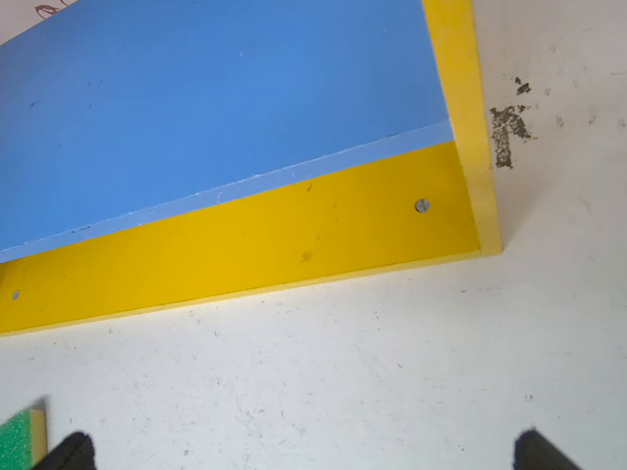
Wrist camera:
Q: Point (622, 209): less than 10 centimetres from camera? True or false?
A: False.
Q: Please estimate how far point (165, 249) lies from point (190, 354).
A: Straight line: 90 millimetres.
